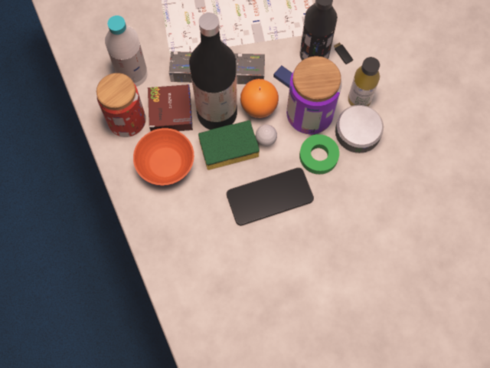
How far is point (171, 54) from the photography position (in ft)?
4.182

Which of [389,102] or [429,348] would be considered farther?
[389,102]

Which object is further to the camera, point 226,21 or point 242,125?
point 226,21

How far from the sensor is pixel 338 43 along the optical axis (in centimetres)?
131.7

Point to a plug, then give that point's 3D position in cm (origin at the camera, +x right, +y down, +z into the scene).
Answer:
(343, 53), at (19.0, -25.2, 130.8)

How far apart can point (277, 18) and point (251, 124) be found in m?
0.252

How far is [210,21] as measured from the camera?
0.990m

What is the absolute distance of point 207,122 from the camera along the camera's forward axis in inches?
48.54

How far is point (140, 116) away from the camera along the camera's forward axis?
121.7cm

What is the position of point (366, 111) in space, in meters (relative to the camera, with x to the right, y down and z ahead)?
(0.221, -0.132, 1.234)

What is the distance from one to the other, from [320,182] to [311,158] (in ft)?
0.154

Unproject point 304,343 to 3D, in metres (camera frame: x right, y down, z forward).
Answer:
(0.099, 0.265, 1.126)

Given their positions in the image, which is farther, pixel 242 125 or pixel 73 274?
pixel 73 274

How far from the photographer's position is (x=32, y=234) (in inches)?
81.27

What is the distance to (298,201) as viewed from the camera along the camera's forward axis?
3.949 feet

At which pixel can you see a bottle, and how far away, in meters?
[213, 76], 1.076 meters

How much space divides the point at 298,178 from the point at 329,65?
209 mm

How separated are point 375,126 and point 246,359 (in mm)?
469

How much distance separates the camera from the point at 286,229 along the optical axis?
1.194 m
